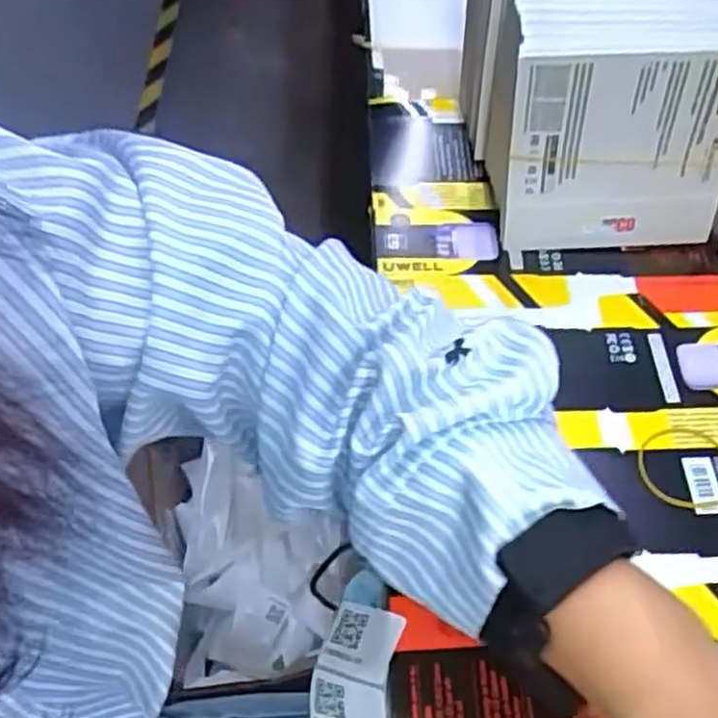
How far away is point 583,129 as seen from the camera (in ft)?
1.319

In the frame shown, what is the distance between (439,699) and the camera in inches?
11.65

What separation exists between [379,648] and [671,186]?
0.962 feet

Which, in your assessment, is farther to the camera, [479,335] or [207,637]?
[207,637]

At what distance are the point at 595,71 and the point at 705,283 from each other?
0.443ft

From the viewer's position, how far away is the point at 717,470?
1.165 ft

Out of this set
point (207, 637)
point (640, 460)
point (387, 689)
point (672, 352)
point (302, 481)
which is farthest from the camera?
point (207, 637)

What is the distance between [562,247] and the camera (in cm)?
45.6

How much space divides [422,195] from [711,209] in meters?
0.171

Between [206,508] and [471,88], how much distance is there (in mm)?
555

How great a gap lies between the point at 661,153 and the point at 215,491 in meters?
0.625

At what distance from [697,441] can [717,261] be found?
132mm

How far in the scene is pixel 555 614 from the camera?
0.214 m

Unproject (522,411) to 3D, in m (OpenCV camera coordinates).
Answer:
(0.055, 0.018, 0.254)

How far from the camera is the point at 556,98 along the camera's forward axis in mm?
390

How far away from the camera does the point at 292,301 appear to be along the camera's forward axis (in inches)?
9.97

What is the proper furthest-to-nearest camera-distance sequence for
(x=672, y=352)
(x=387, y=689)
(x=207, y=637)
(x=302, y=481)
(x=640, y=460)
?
1. (x=207, y=637)
2. (x=672, y=352)
3. (x=640, y=460)
4. (x=387, y=689)
5. (x=302, y=481)

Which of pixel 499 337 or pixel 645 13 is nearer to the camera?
pixel 499 337

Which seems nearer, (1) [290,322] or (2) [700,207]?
(1) [290,322]

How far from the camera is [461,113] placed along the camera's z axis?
530 millimetres

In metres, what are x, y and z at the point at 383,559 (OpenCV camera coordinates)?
(0.008, 0.066, 0.249)

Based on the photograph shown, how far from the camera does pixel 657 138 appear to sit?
40.5cm

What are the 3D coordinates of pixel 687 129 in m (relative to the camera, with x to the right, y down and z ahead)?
(0.170, -0.117, 0.401)
